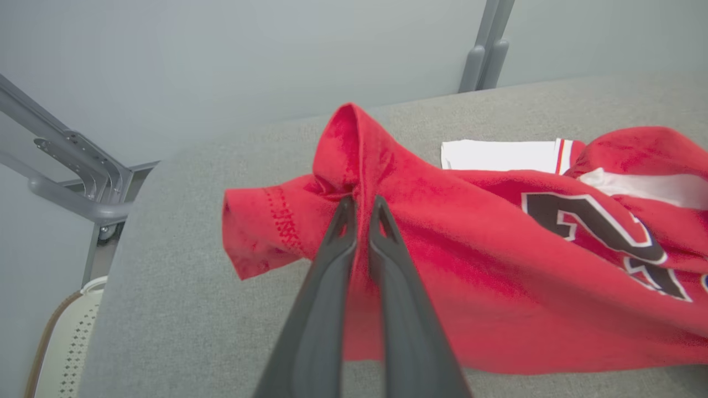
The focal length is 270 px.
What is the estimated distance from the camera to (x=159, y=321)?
0.22 m

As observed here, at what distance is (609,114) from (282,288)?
36.7 centimetres

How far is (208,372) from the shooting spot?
196 mm

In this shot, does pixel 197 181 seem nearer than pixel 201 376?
No

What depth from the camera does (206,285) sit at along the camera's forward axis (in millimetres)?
232

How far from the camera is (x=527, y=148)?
0.26 metres

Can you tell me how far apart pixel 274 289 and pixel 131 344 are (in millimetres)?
127

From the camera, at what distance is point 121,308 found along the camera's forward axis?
0.744ft

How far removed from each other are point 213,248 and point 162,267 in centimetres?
5.1

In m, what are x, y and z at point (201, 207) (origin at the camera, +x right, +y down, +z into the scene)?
(-0.159, 0.017, 0.272)

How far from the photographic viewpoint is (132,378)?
0.20 m

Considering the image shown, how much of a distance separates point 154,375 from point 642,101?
54.6cm

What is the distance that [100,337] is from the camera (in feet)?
0.71

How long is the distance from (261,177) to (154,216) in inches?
4.75

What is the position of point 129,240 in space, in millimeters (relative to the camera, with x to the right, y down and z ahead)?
(-230, 51, 262)

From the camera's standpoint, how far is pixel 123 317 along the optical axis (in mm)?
223

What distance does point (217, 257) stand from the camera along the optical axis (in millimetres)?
244

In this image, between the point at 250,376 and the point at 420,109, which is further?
the point at 420,109

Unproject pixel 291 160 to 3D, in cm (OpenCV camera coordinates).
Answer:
(-6.8, -3.2, 28.4)

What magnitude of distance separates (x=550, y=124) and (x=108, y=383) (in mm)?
460

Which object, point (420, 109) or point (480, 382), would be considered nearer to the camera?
point (480, 382)
